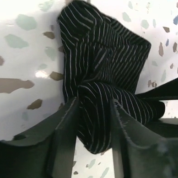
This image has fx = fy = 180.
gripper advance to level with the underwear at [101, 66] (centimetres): 3.3
